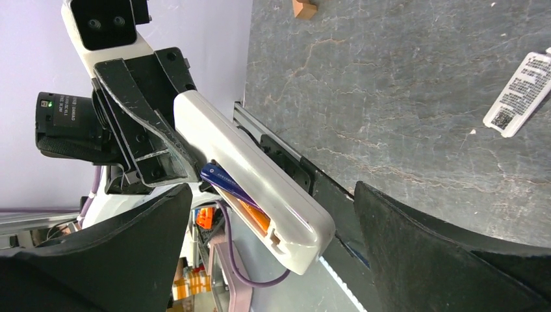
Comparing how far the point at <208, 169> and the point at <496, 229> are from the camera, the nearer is the point at <208, 169>.
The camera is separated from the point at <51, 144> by 27.5 centimetres.
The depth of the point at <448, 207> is 25.1 centimetres.
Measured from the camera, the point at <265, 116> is 59.3 centimetres away.
